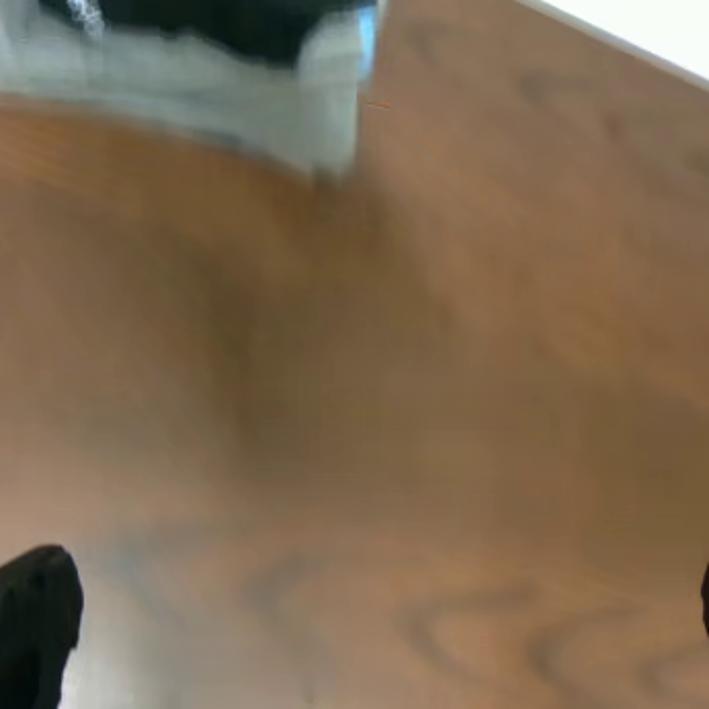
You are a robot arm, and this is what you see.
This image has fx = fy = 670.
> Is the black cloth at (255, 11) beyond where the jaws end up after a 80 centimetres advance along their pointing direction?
no
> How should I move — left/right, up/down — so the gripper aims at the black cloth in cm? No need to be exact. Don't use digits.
nine centimetres to the left / eight centimetres up
